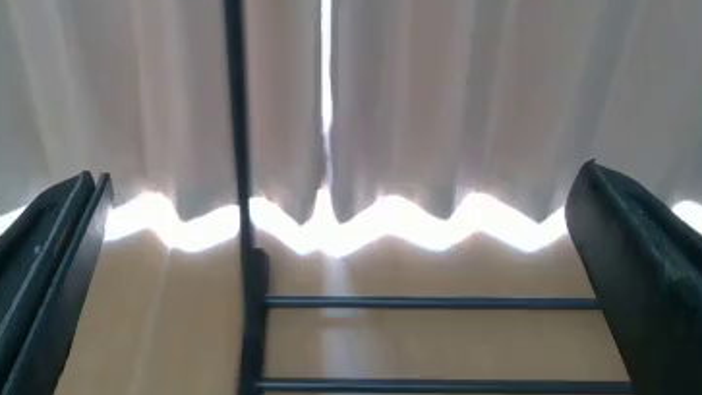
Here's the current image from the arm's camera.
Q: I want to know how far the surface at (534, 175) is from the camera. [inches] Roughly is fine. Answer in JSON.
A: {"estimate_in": 46}
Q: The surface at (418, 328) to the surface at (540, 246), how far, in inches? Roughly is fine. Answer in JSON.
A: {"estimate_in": 13}
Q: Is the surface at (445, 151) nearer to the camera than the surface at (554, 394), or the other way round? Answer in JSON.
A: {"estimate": "surface at (554, 394)"}
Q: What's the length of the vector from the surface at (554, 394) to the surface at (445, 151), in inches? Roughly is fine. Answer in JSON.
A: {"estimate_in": 17}
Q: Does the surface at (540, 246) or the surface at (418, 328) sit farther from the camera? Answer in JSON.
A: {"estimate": "surface at (540, 246)"}
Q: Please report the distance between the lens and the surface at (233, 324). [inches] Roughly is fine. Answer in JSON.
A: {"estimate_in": 40}
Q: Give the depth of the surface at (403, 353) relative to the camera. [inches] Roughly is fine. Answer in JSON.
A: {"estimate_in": 39}
